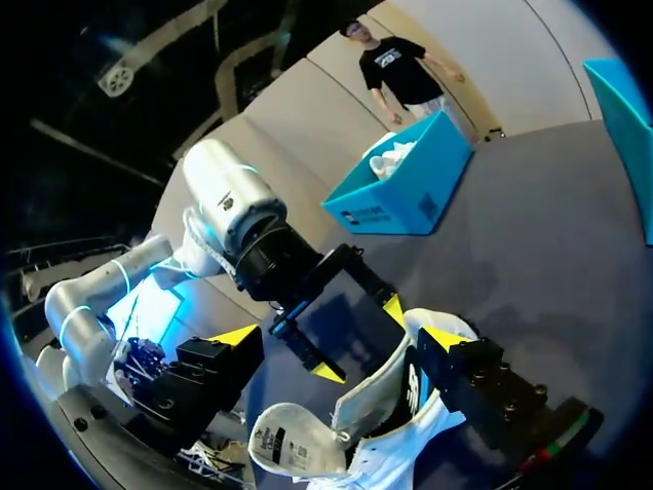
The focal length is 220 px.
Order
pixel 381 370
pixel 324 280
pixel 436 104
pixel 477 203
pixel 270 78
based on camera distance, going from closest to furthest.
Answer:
pixel 381 370 < pixel 324 280 < pixel 477 203 < pixel 436 104 < pixel 270 78

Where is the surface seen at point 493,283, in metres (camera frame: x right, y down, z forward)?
(0.213, 0.048, 0.214)

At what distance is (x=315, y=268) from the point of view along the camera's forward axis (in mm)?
219

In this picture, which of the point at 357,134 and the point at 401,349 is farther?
the point at 357,134

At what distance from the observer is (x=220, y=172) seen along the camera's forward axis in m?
0.244

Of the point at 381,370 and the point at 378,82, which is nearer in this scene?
the point at 381,370

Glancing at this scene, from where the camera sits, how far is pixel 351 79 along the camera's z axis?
1.558 metres

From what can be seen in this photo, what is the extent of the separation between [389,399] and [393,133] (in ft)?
6.767

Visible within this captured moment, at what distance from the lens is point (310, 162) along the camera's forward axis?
1.831 metres

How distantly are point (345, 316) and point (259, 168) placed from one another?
1.532 meters

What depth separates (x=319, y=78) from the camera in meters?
1.559

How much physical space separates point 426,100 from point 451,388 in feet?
6.294

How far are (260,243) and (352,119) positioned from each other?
193.5cm

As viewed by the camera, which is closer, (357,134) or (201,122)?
(357,134)

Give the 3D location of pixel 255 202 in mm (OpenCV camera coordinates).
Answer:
(-79, -46, 225)

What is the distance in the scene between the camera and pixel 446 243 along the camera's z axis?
33.8 cm

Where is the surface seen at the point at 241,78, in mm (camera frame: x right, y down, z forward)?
(-2057, -3891, 3665)

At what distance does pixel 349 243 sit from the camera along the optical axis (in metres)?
0.684

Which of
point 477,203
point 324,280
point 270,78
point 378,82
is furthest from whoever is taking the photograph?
point 270,78

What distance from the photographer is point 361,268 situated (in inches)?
8.69

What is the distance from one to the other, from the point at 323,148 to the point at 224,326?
1.861 metres

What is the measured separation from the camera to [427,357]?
0.270 feet

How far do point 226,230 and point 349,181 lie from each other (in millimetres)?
569
